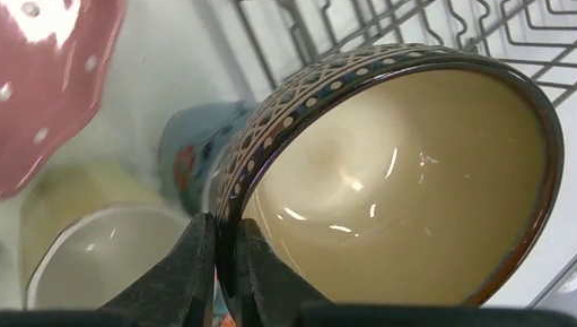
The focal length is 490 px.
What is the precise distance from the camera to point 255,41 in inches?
12.98

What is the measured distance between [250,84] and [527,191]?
0.206 metres

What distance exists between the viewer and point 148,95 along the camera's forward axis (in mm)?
300

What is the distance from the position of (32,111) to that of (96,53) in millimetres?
40

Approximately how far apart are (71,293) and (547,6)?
486mm

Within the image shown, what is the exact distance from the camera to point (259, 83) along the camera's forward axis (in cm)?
34.1

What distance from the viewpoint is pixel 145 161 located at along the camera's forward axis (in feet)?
1.013

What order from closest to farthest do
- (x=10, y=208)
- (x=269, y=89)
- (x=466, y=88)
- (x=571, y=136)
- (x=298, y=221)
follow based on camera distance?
(x=466, y=88) < (x=298, y=221) < (x=10, y=208) < (x=269, y=89) < (x=571, y=136)

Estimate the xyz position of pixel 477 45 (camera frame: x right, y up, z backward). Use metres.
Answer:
(0.164, 0.103, -0.450)

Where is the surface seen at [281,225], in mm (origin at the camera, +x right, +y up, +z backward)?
(-3, -23, -185)

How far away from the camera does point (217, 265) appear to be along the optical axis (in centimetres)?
13.3

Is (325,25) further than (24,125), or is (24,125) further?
(325,25)

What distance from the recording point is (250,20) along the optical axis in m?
0.325

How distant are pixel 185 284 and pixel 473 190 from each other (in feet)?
0.422

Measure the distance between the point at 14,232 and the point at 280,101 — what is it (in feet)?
0.705

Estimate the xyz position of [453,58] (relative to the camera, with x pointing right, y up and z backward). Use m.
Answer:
(0.042, 0.027, -0.130)

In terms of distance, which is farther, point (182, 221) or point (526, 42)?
point (526, 42)

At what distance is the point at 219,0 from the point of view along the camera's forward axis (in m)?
0.311

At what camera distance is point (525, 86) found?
0.143 metres

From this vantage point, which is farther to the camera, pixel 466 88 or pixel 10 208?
pixel 10 208

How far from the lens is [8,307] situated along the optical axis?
27.9cm

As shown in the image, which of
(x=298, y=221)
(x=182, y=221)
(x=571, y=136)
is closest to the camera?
(x=298, y=221)

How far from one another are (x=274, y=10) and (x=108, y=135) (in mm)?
139
